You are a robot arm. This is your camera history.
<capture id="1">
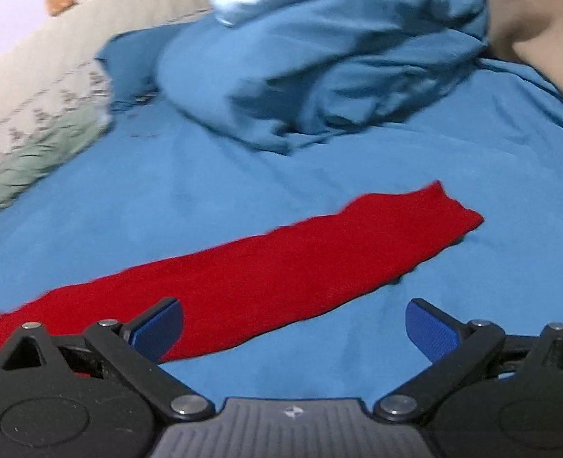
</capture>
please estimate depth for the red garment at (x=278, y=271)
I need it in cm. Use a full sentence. The z-distance from the camera to the red garment at (x=278, y=271) is 31 centimeters.
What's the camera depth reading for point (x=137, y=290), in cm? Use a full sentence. The range from the camera to point (x=137, y=290) is 36 centimeters.
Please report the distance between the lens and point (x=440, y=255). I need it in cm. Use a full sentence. Point (x=440, y=255) has a depth from the camera of 26 centimeters.
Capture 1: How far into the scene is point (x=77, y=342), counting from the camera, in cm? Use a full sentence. In camera coordinates, point (x=77, y=342) has a depth of 8 centimeters.
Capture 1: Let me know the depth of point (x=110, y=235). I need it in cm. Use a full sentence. The camera sees point (x=110, y=235) at a depth of 51 centimeters.
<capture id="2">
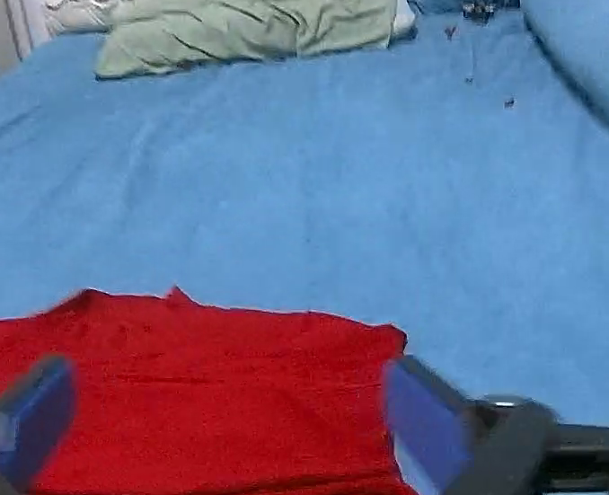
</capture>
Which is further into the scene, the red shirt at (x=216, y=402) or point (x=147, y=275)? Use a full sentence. Between the red shirt at (x=216, y=402) and point (x=147, y=275), the one lying at greater depth is point (x=147, y=275).
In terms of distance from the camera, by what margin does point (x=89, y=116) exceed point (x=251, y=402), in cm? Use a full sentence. Relative to the camera, point (x=89, y=116) is deeper than point (x=251, y=402) by 63 centimeters.
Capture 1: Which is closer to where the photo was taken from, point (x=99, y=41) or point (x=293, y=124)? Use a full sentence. Of point (x=99, y=41) and point (x=293, y=124), the one in front from the camera's view is point (x=293, y=124).
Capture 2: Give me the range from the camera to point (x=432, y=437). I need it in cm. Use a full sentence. The picture puts point (x=432, y=437) at a depth of 11 centimeters.
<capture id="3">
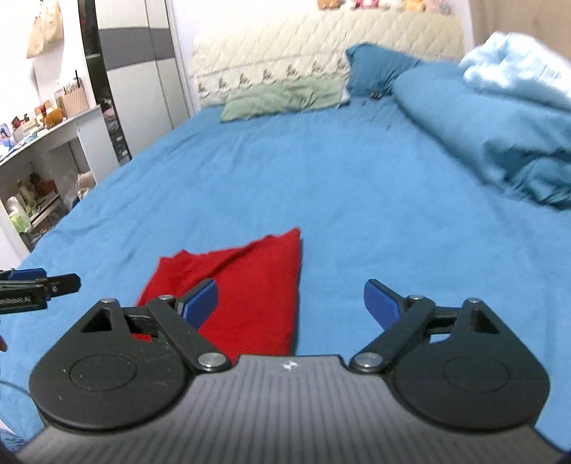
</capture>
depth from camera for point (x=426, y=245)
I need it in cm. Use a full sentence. Point (x=426, y=245) lies at roughly 38 centimeters from the camera.
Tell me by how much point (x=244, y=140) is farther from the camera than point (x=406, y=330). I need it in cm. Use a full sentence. The depth gap between point (x=406, y=330) and the farther point (x=244, y=140) is 96 centimeters.
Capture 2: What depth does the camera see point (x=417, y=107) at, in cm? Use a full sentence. The depth of point (x=417, y=107) is 89 centimeters.
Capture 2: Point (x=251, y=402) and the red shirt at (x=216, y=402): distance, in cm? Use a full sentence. Taking depth into account, point (x=251, y=402) and the red shirt at (x=216, y=402) are 2 centimeters apart.
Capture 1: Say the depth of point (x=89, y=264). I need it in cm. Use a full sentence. The camera is separated from point (x=89, y=264) by 47 centimeters.
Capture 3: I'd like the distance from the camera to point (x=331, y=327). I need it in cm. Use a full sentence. Along the camera's viewing axis, point (x=331, y=327) is 29 centimeters out.
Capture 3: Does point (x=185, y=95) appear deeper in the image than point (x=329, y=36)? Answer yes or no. yes
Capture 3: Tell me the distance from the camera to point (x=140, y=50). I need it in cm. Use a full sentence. Point (x=140, y=50) appears at a camera distance of 113 centimeters.
